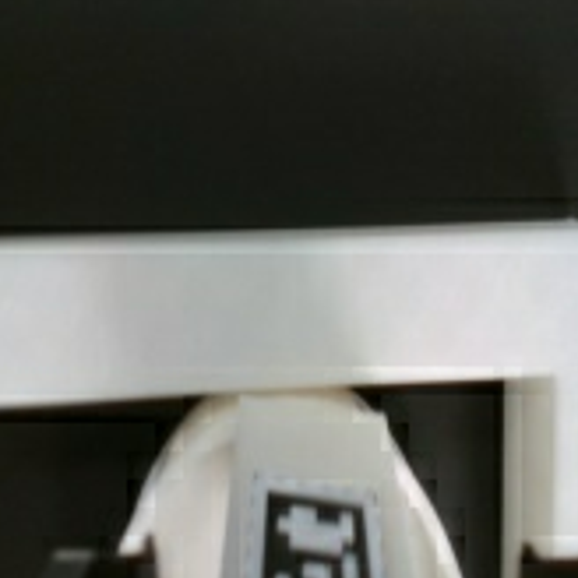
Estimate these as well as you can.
* **the spot at (216,276) distance from lens (inches):** 5.1
* **camera range to the spot at (297,294) (inches):** 5.2
* **nearest to cam (the spot at (357,555)|the spot at (163,107)):** spot at (357,555)
* **the spot at (86,223) z-depth (inches):** 6.2
* **range the spot at (216,276) to the spot at (163,107) (inches):** 1.7
